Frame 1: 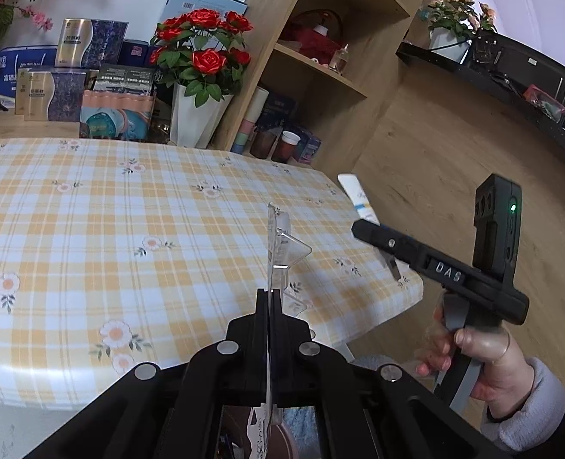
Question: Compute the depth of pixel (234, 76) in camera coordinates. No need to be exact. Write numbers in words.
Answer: five hundred ninety-six millimetres

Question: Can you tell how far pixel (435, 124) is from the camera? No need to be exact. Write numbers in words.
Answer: seven hundred forty-seven millimetres

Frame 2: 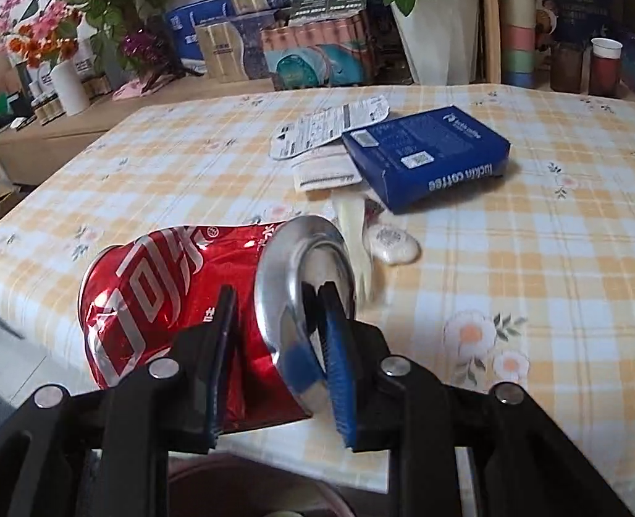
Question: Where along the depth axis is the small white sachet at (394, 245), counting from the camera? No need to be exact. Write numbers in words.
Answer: three hundred ten millimetres

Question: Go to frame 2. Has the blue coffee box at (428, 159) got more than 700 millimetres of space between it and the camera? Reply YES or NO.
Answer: NO

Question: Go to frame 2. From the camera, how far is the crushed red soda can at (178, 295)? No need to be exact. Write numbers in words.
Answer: one hundred thirty-eight millimetres

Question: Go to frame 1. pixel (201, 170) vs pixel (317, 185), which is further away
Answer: pixel (317, 185)

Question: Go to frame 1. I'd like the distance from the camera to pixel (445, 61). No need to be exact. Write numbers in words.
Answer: five hundred seventy-nine millimetres

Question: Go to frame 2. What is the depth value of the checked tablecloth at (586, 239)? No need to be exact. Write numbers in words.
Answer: two hundred eighty-seven millimetres

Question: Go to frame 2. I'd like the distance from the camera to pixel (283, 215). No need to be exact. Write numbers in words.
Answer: three hundred eighty-five millimetres

